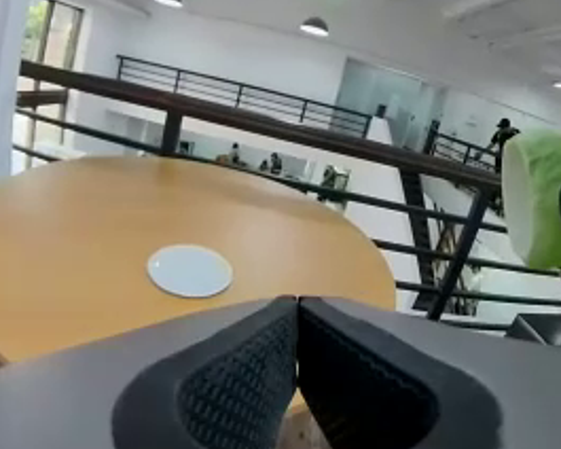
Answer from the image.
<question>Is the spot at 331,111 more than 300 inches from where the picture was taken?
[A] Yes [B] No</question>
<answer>[B]</answer>
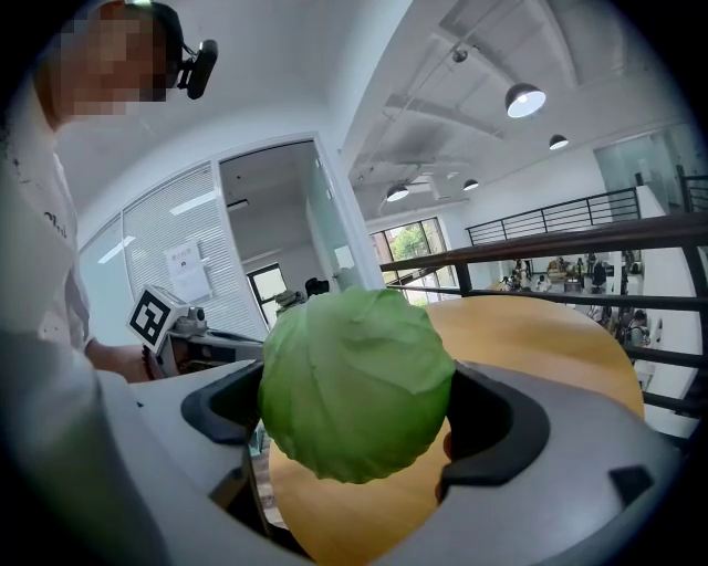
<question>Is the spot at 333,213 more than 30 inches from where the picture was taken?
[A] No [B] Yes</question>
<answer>[B]</answer>
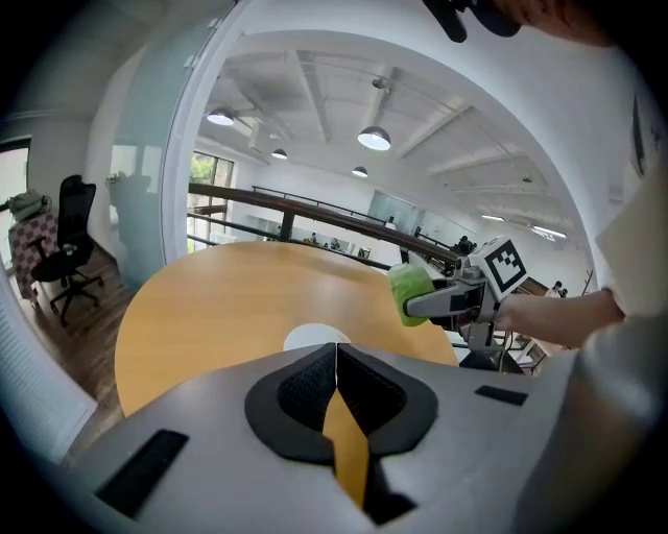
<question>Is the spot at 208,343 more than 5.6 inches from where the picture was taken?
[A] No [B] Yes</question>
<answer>[B]</answer>
